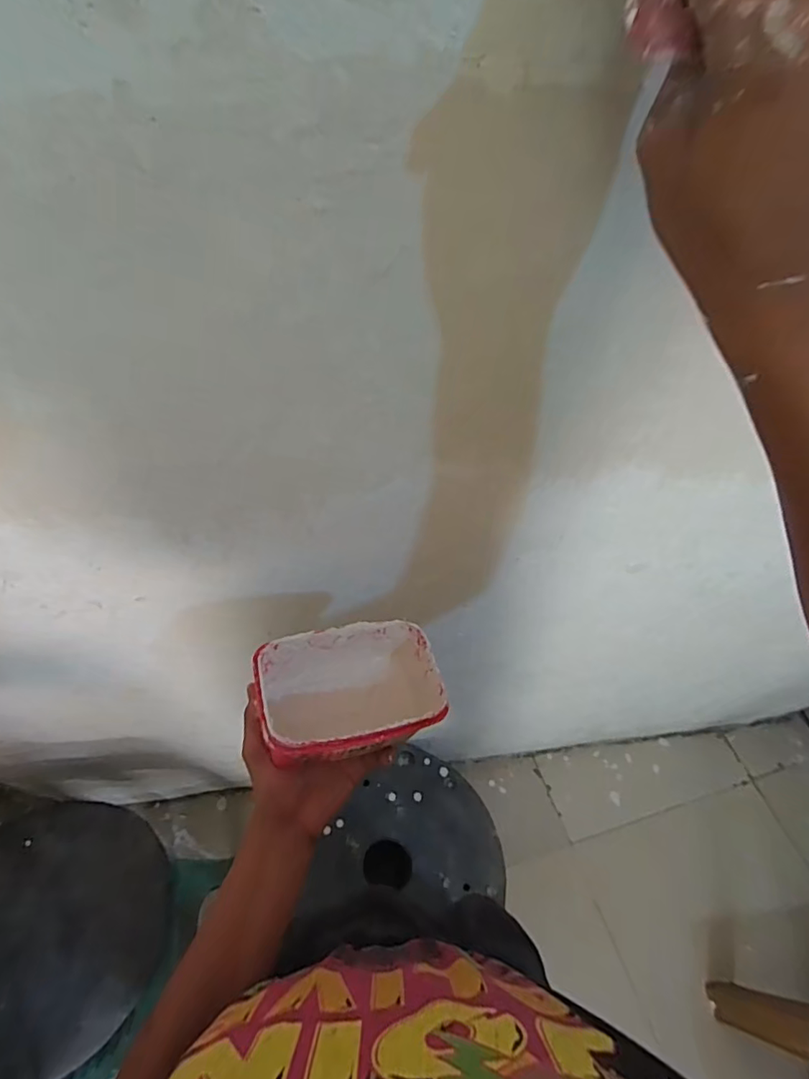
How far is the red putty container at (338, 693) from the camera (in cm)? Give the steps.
Edge pixels: (257, 712), (440, 672)
Actual size ≈ 16.8 cm
Size in the image = √((440 - 257)² + (712 - 672)²) = 187 px
Focal length ≈ 520 px
Depth = focal length · actual size / size in the image = 520 · 16.8 / 187 = 46.7 cm
